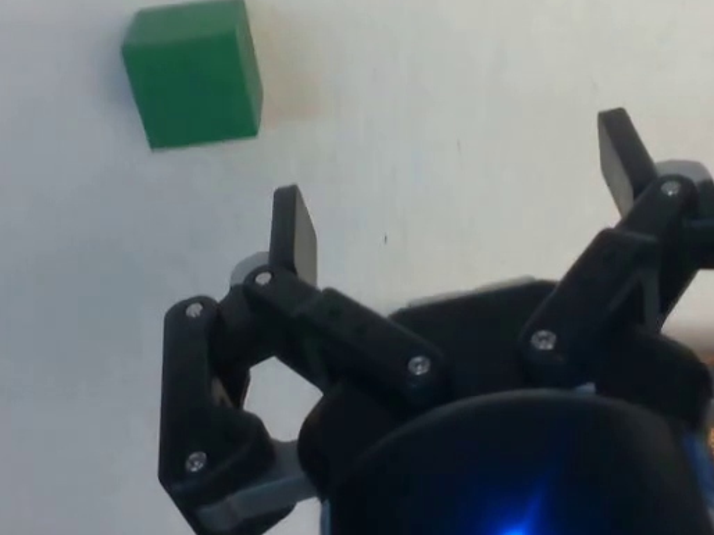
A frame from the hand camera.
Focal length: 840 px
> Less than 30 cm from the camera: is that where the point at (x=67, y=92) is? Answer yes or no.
No
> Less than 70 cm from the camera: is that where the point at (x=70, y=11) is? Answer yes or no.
Yes
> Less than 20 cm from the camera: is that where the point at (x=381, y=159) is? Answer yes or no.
No
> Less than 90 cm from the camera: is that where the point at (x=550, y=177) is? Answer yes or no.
Yes
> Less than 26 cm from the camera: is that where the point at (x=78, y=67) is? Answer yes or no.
No
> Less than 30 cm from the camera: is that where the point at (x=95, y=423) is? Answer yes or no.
No
